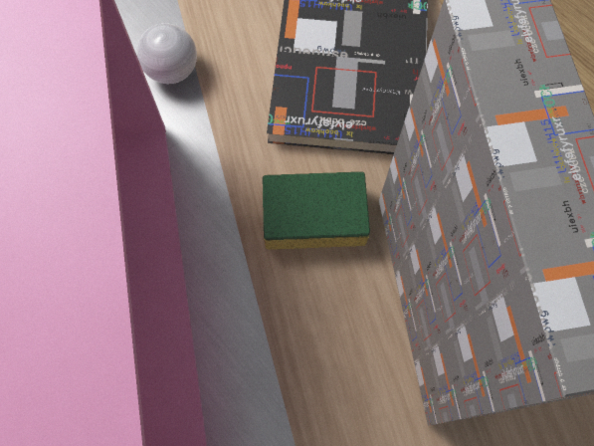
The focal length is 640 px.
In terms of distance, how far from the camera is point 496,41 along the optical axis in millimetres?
309

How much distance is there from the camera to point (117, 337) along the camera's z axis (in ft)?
1.04

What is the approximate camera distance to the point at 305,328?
54.9cm

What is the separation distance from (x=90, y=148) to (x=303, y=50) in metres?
0.32

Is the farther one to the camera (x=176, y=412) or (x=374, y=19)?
(x=374, y=19)

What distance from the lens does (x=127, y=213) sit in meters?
0.58

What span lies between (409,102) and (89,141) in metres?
0.34

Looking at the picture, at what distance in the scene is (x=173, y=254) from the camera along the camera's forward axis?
0.57 meters

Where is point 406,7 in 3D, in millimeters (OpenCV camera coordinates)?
(111, -219, 637)

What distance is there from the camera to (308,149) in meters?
0.60

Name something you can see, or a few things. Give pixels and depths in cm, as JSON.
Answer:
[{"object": "book", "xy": [347, 53], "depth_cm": 61.8}, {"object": "ball", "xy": [166, 53], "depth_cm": 58.1}, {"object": "box", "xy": [515, 224], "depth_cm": 27.7}, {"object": "sponge", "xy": [314, 210], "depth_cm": 54.8}]

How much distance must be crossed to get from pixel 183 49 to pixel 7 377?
36.4 cm

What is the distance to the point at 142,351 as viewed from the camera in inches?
21.20

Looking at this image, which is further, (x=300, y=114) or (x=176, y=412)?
(x=300, y=114)

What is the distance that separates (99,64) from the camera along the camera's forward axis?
370 mm

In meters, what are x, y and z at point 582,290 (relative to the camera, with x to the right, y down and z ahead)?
(0.121, 0.028, 0.267)

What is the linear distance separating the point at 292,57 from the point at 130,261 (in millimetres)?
247
